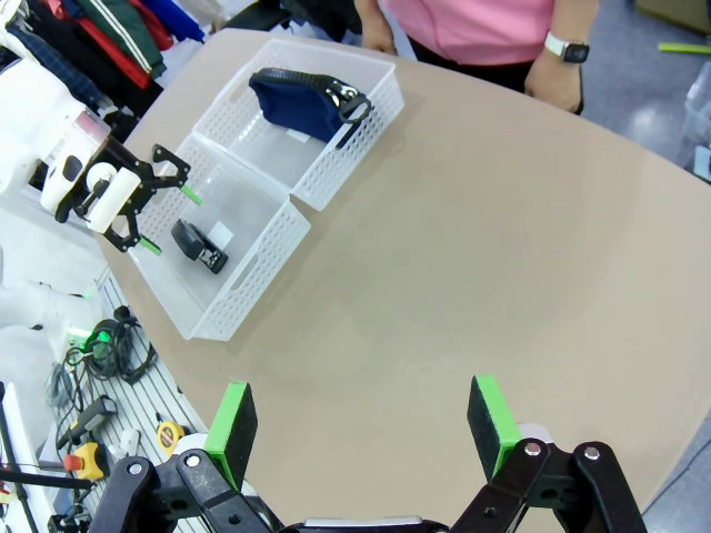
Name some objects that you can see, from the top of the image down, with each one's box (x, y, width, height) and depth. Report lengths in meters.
- dark green jacket: [77, 0, 89, 78]; 1.305 m
- red jacket: [128, 0, 45, 51]; 1.583 m
- red jacket: [76, 18, 74, 71]; 1.487 m
- smartwatch: [544, 31, 46, 33]; 0.439 m
- white plastic basket: [193, 39, 211, 171]; 0.459 m
- dark blue pouch: [249, 68, 122, 80]; 0.509 m
- white plastic basket: [130, 135, 180, 206]; 0.455 m
- yellow tape measure: [158, 421, 28, 35]; 0.638 m

